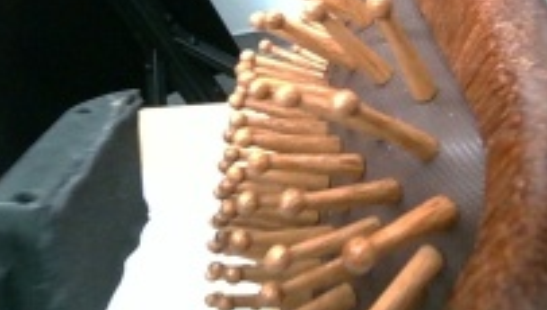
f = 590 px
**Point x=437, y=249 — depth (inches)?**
2.9in

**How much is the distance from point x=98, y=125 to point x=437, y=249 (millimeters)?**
56mm

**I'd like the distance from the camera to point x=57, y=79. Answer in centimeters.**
146.9cm

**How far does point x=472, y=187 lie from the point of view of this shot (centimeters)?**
6.9cm

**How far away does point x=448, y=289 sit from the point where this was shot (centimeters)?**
6.9cm

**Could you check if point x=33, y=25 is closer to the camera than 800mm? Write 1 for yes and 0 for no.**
0

